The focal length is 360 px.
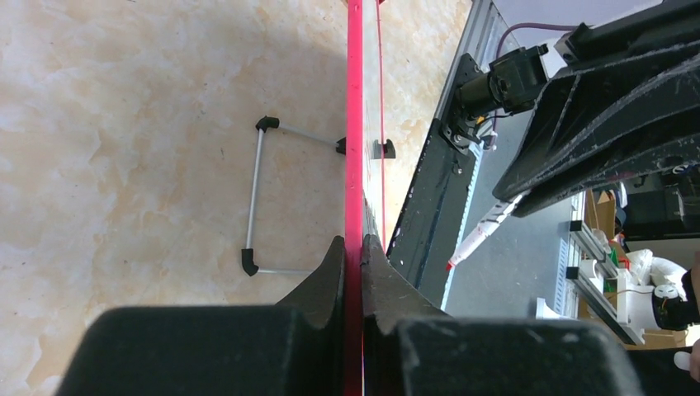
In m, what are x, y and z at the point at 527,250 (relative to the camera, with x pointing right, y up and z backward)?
(0.336, -0.102, -0.693)

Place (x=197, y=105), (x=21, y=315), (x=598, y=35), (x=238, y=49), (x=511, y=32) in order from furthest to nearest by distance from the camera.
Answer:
(x=511, y=32)
(x=238, y=49)
(x=197, y=105)
(x=21, y=315)
(x=598, y=35)

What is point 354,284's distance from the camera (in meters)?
0.09

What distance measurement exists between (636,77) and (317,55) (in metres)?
0.33

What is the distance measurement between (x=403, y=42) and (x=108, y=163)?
430 millimetres

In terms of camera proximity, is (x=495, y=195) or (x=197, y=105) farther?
(x=197, y=105)

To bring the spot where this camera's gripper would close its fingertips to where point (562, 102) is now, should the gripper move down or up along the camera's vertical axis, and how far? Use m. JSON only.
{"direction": "up", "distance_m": 0.073}

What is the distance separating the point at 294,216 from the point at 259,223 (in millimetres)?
40

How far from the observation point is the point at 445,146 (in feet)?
1.86

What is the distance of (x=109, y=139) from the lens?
0.27m

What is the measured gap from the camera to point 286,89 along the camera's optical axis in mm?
386

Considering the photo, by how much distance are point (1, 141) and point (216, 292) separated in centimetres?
18.1

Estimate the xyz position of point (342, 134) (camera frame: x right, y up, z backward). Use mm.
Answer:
(-16, 76, -429)

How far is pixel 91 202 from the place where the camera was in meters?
0.26

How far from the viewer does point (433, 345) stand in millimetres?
32

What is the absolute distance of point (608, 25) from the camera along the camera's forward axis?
0.607ft

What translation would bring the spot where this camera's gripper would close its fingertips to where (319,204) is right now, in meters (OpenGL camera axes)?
(-0.040, 0.013, -0.243)

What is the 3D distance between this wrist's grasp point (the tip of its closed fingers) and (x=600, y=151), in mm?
136

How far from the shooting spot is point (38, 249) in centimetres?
23.7

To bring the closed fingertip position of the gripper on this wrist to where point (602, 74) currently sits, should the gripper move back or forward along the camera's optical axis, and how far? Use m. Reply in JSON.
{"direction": "forward", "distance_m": 0.032}

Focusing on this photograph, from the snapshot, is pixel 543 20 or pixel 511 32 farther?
pixel 511 32

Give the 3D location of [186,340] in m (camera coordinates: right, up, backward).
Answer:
(-0.015, -0.013, -0.032)

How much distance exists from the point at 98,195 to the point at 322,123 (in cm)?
22.9

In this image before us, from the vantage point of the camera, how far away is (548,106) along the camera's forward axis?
0.686ft

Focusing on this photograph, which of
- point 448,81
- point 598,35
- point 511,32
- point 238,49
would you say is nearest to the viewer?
point 598,35

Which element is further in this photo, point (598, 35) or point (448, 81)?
point (448, 81)

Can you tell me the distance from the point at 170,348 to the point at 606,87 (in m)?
0.22
